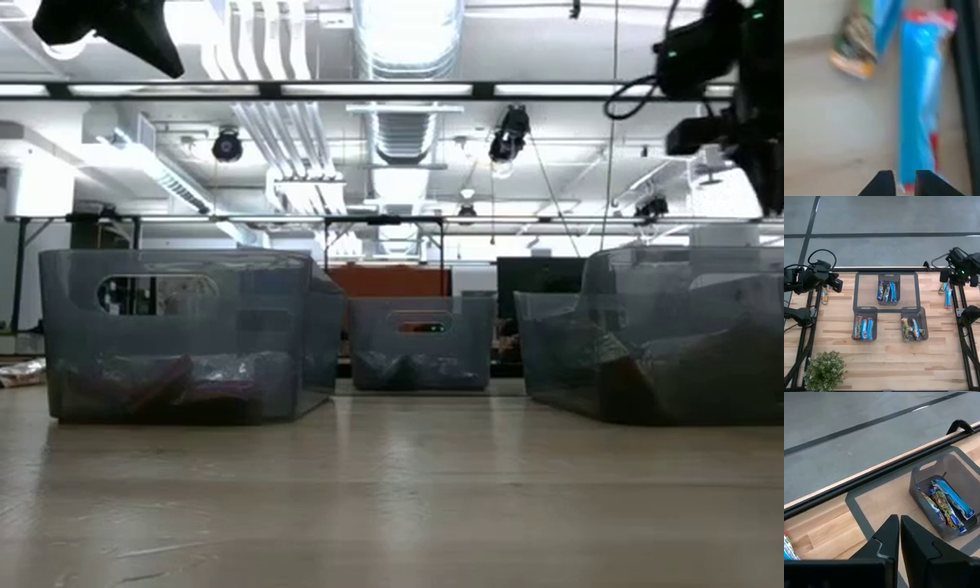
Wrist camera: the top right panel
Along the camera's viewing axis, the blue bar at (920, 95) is 25.5 cm out.
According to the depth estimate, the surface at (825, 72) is 27.5 cm from the camera.
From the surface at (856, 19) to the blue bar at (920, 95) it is 6.6 cm.
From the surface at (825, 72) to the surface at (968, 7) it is 11.0 cm.
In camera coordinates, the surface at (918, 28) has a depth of 25.3 cm.
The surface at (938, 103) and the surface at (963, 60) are 4.0 cm apart.
